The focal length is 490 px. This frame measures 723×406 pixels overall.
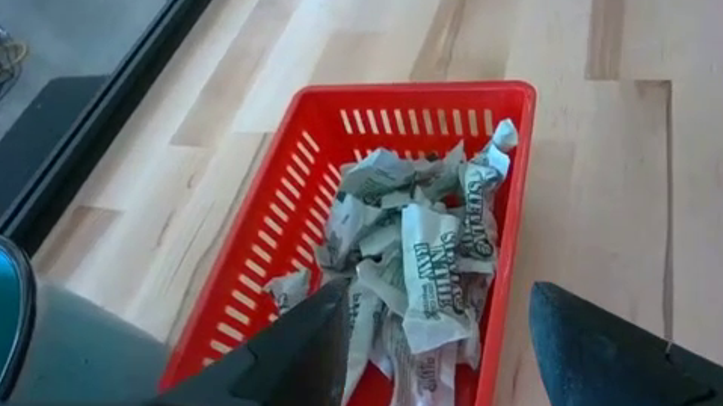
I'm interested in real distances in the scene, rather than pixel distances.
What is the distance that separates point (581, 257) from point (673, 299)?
3.9cm

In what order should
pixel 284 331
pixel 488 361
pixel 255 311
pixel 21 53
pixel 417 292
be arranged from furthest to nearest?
pixel 21 53
pixel 255 311
pixel 417 292
pixel 488 361
pixel 284 331

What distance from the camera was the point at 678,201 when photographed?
20.6 centimetres

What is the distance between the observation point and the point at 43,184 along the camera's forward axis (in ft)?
1.092

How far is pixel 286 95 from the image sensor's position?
33.5cm

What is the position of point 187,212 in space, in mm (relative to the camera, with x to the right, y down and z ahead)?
(-104, 6, 301)

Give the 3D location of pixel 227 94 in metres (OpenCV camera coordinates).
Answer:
(-0.095, -0.077, 0.357)

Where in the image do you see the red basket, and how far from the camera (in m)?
(506,100), 0.203 m

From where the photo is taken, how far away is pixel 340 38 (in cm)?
35.3

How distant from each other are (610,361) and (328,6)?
36.2cm

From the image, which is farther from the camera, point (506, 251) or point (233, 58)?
point (233, 58)

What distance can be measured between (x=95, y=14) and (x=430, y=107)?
9.423 ft

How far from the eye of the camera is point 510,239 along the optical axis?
0.160 metres

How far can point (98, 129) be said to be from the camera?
363 mm

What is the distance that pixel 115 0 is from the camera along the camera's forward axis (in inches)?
101.98

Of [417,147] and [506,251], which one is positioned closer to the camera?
[506,251]

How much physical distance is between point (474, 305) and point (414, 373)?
3.5 centimetres

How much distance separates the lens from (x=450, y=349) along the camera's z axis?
0.604 feet
